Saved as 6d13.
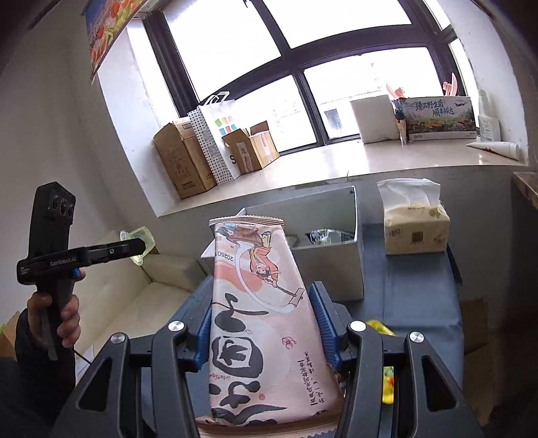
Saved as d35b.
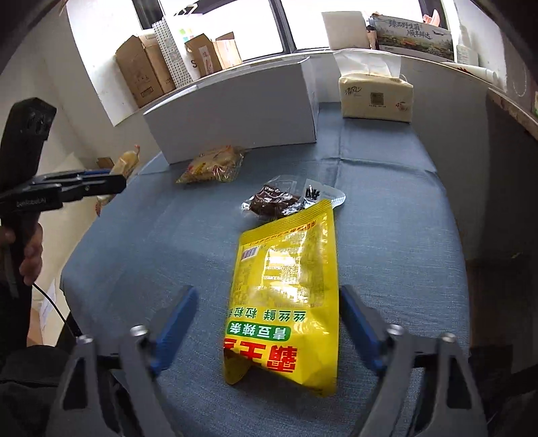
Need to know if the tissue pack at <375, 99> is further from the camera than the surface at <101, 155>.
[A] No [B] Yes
A

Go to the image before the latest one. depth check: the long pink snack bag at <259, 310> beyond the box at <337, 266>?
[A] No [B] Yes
A

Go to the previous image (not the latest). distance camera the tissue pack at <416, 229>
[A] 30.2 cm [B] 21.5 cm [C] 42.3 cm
A

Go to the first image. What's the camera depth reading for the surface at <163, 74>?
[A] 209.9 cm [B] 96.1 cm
B

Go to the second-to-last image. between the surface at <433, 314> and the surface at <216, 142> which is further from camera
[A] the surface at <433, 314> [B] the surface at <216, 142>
B

